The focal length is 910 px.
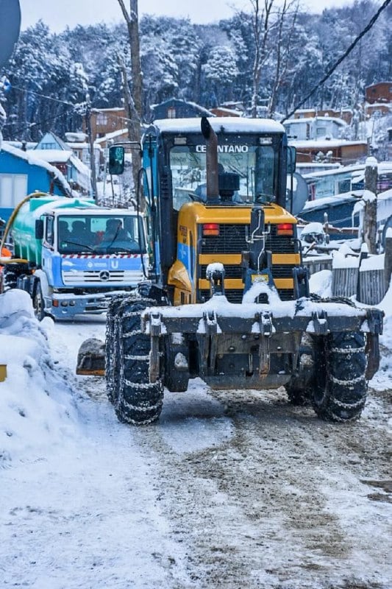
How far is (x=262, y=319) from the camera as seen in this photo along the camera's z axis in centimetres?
815

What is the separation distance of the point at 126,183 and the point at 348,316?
60289 millimetres

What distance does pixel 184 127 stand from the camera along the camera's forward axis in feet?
31.4

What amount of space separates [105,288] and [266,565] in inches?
512

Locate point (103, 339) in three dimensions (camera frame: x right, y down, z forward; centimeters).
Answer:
(-159, 76, 1557)

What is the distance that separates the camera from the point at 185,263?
937 cm

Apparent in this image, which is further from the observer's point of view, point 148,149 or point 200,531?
point 148,149

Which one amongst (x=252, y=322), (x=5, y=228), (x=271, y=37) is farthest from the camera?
(x=271, y=37)

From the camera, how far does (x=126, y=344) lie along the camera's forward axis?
8.75 meters

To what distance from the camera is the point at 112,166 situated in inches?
382

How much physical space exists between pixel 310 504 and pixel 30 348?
447cm

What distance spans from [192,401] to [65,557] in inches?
208

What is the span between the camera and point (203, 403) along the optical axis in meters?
10.1

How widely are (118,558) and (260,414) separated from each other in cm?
455

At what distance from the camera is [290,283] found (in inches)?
358

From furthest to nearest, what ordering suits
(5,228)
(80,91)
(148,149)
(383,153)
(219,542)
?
(80,91)
(383,153)
(5,228)
(148,149)
(219,542)

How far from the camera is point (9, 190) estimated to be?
45.5 metres

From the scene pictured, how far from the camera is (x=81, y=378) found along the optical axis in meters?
11.8

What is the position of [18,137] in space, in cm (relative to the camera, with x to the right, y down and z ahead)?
(-1425, -1257, 7262)

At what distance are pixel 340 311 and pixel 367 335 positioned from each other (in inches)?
21.6

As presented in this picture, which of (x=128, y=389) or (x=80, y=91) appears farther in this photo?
(x=80, y=91)

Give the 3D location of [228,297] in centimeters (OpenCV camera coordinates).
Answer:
(32, 3, 894)
